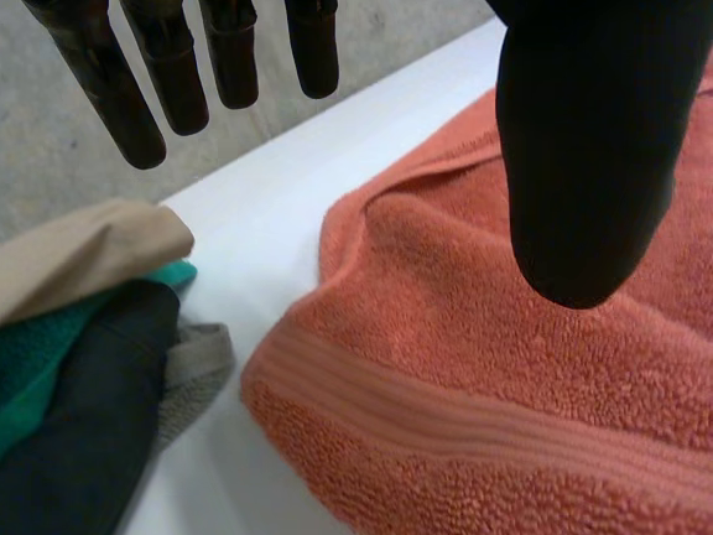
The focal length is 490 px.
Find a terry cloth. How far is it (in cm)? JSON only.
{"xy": [199, 364], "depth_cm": 23.7}
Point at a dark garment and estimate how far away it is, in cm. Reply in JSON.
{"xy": [67, 479], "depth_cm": 18.1}
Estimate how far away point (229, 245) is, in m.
0.388
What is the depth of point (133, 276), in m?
0.230
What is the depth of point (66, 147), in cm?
51.4
